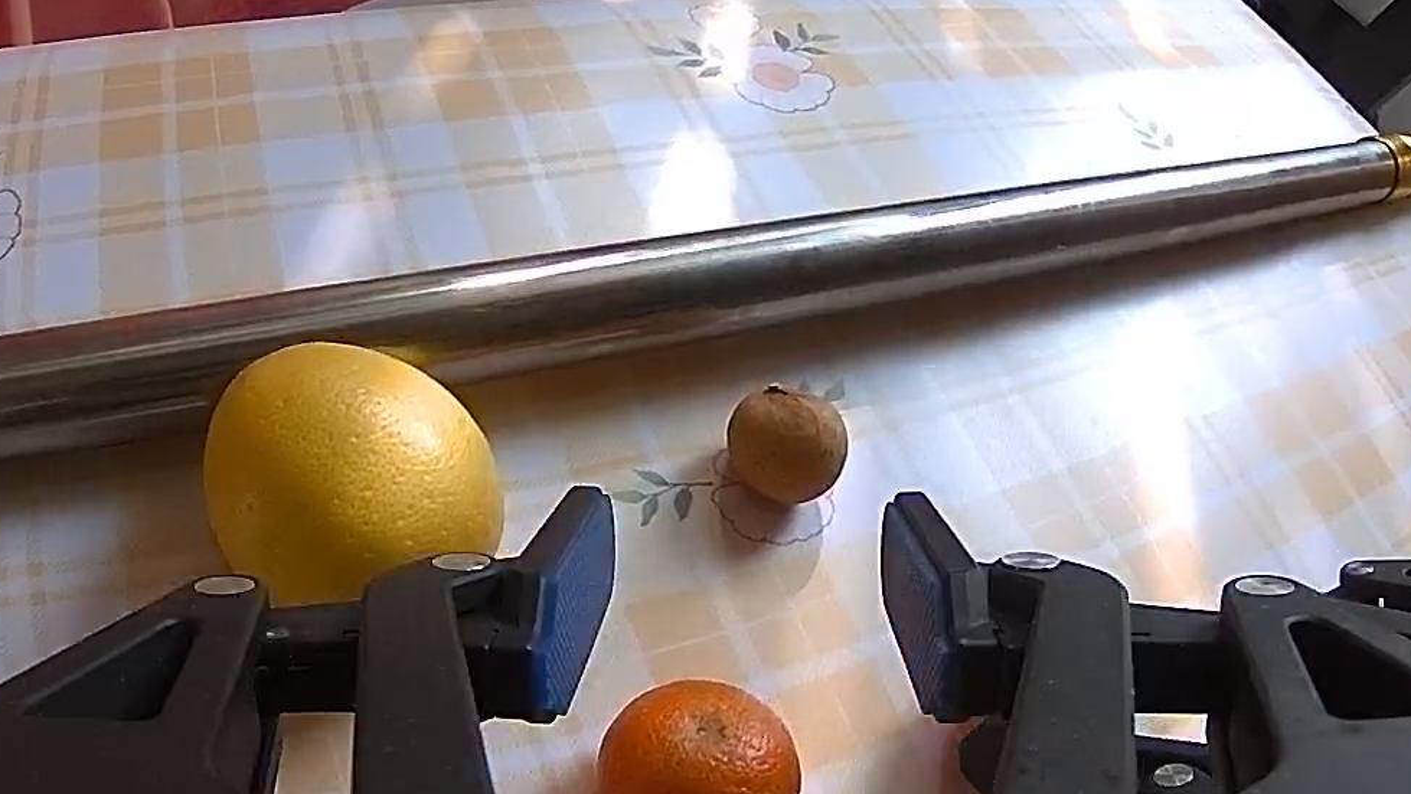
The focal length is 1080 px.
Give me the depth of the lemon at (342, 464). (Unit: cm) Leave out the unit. 17.4
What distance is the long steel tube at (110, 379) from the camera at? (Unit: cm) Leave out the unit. 19.8
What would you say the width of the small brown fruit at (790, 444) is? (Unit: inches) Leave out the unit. 1.1
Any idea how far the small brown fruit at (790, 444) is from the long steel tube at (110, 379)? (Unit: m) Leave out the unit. 0.150
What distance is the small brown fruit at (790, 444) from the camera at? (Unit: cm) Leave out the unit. 24.0
